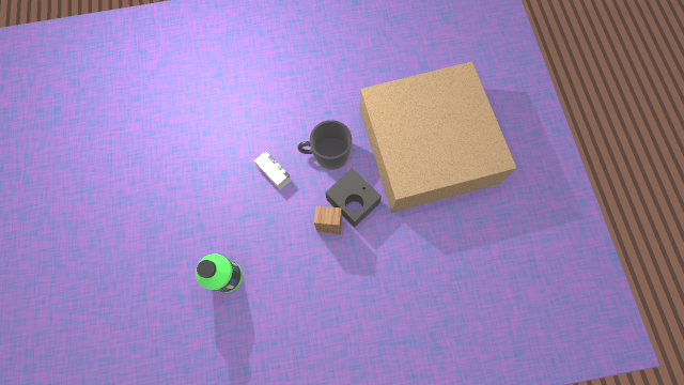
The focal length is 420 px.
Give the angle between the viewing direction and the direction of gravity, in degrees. about 17°
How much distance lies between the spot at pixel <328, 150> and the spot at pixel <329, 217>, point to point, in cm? about 18.7 cm
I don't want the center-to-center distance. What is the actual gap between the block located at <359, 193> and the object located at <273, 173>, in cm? about 8.6 cm
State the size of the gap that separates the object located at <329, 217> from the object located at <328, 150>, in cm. about 10.0 cm
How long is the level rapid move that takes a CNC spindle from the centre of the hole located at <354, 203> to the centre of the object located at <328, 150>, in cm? about 13.5 cm
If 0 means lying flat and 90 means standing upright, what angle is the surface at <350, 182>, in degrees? about 0°
